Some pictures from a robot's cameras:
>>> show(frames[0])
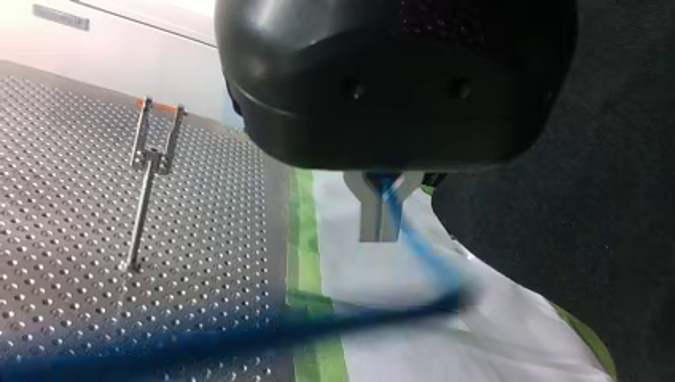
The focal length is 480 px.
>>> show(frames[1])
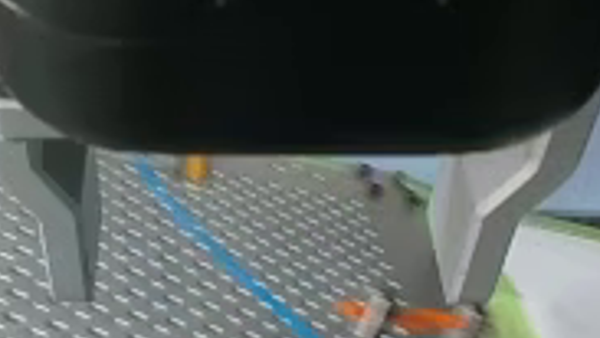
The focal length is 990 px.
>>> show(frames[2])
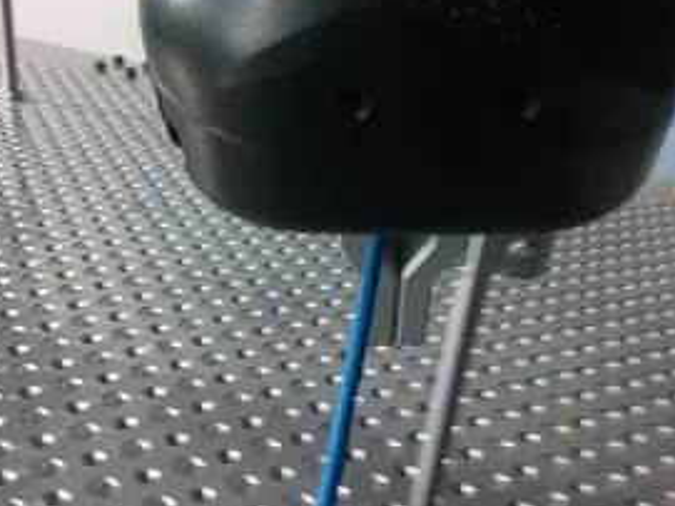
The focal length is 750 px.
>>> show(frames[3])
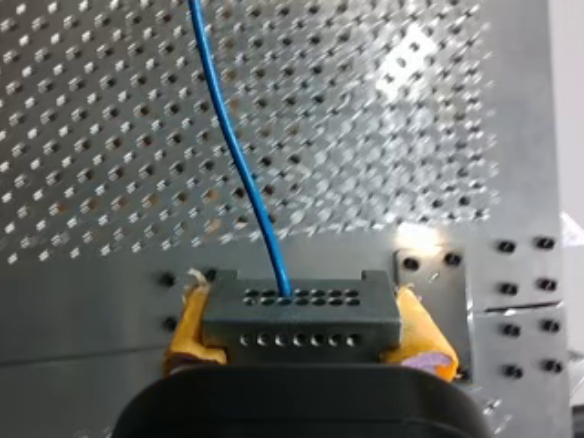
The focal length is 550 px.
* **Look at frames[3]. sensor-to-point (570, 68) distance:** 41.8 centimetres
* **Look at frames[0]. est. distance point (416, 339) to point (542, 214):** 34.3 centimetres
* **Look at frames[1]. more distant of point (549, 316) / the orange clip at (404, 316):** point (549, 316)
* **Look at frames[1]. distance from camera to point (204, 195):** 62.7 centimetres
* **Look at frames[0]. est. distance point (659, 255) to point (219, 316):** 54.2 centimetres
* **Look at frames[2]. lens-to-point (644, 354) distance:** 35.6 centimetres
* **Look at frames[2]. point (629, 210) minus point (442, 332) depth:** 17.8 centimetres
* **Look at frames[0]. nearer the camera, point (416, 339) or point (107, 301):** point (107, 301)
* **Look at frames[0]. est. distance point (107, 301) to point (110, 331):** 3.5 centimetres
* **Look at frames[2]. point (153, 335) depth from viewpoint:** 32.0 centimetres
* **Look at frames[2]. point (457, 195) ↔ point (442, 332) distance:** 26.9 centimetres
